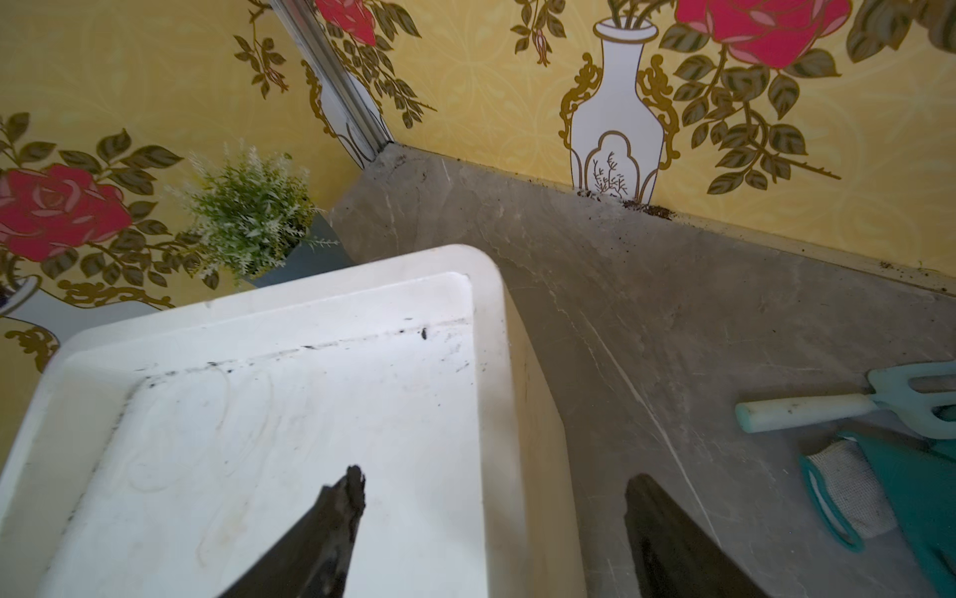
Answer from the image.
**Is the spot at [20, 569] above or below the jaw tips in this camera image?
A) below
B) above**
A

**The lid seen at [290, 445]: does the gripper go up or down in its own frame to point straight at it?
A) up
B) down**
B

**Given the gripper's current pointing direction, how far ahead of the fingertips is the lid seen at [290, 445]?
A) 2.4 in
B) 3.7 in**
A

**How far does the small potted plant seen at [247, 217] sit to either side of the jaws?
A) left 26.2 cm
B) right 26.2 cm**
A

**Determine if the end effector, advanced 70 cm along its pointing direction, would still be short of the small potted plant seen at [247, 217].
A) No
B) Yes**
A

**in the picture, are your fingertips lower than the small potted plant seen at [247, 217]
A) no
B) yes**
B

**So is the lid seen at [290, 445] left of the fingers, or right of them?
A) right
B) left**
B

